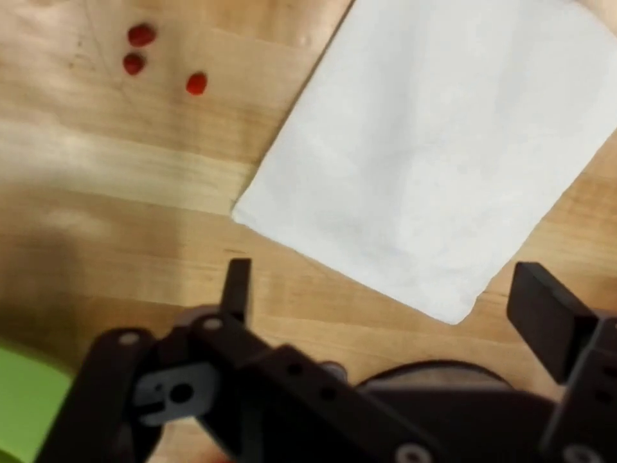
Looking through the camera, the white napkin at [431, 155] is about 9 inches away.
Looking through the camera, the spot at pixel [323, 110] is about 8 inches away.
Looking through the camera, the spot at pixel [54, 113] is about 8 inches away.
